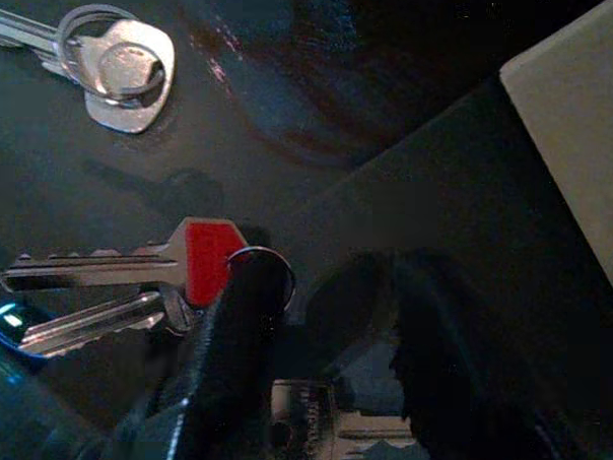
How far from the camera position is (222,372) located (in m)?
0.063

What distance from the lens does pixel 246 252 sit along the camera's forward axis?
106mm

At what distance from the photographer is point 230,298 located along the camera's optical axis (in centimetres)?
8.0

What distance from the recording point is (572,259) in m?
0.118

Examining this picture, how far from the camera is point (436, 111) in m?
0.122

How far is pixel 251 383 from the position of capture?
0.067 metres

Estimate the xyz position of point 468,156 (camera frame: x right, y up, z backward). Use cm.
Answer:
(4.7, 2.1, -12.0)

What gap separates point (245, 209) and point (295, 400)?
0.052 metres

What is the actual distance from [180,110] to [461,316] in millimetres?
91

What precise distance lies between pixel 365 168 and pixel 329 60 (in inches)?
1.32

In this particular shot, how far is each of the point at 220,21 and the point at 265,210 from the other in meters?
0.055

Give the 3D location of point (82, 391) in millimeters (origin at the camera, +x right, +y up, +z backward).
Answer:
(-57, -41, -105)

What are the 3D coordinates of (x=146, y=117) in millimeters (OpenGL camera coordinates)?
(-44, 31, -113)

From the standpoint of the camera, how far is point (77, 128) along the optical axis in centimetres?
11.2

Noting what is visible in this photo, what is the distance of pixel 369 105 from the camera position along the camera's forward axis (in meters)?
0.122

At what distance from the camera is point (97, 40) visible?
0.109 m

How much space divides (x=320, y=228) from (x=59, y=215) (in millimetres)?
70

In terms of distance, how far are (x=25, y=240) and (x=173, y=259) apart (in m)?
0.043
